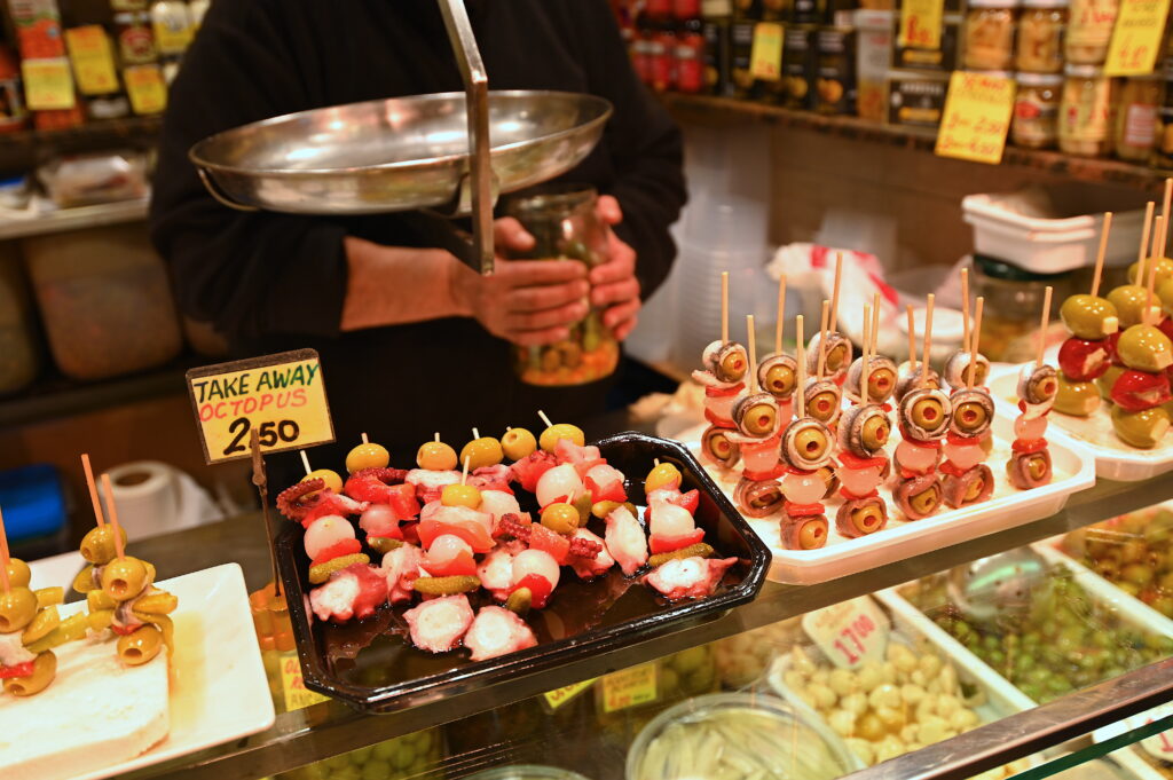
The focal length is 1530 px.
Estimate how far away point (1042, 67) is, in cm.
154.0
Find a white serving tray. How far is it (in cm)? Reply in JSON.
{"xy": [921, 529], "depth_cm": 105.3}
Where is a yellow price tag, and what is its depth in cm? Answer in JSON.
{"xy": [260, 404], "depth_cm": 97.9}
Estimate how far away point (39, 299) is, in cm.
216.0
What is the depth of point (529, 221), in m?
1.36
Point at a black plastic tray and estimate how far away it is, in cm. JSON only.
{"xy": [558, 627], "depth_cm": 97.6}
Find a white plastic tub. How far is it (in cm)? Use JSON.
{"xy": [1052, 228], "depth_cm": 156.1}
